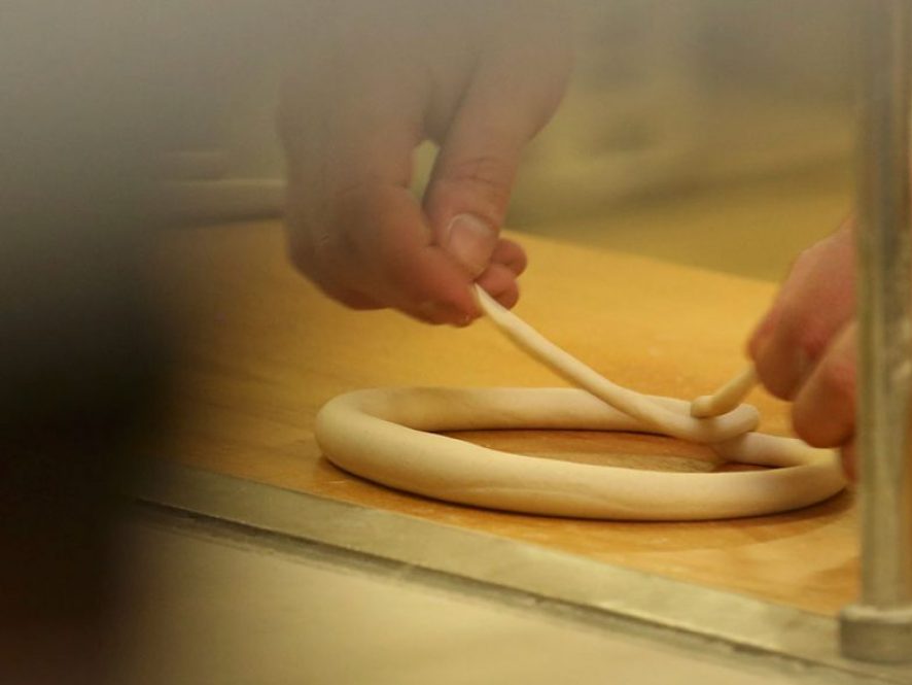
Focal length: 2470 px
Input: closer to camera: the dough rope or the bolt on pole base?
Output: the bolt on pole base
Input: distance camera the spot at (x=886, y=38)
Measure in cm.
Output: approximately 55.0 cm
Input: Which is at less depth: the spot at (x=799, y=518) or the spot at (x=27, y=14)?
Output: the spot at (x=27, y=14)
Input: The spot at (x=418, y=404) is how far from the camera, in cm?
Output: approximately 82.0 cm
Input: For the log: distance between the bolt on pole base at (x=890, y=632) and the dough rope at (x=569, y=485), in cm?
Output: approximately 15.6 cm
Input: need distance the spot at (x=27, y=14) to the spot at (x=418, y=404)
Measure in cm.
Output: approximately 41.5 cm
